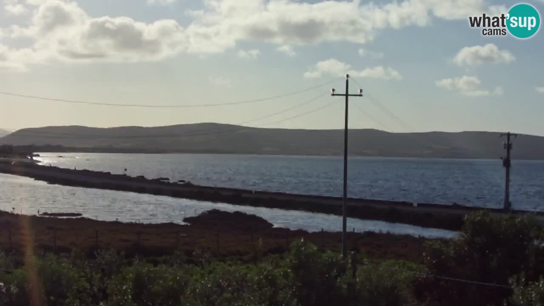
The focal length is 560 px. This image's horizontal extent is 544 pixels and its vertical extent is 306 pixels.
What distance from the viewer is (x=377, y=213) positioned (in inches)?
2970

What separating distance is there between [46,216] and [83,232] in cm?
2131

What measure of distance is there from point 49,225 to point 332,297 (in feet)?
156

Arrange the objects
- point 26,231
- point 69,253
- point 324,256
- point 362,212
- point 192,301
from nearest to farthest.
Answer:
point 192,301
point 324,256
point 69,253
point 26,231
point 362,212

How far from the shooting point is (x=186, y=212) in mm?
77125

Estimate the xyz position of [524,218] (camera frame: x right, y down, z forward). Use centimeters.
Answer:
(784, 202, 1725)

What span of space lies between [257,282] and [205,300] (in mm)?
1598

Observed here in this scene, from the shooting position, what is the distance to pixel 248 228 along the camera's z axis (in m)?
60.8

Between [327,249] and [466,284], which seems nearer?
[466,284]

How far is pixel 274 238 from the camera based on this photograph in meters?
50.7

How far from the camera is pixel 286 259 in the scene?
14.2 metres

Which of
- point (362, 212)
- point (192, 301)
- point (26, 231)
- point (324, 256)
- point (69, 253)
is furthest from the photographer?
point (362, 212)

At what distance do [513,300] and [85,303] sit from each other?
10384mm

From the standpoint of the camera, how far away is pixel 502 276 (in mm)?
16812

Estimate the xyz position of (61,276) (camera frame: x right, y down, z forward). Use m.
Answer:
(-5.55, 3.26, 14.67)

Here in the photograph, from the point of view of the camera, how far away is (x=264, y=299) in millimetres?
13234

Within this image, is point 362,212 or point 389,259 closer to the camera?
point 389,259

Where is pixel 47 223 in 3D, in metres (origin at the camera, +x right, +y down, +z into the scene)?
(-22.76, 7.18, 56.44)

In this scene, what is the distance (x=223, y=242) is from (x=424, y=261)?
28775mm

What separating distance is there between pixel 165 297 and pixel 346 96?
52.4 ft

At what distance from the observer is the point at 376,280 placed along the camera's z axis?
14812 mm

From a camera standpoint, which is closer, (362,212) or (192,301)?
(192,301)

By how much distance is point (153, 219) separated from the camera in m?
67.4
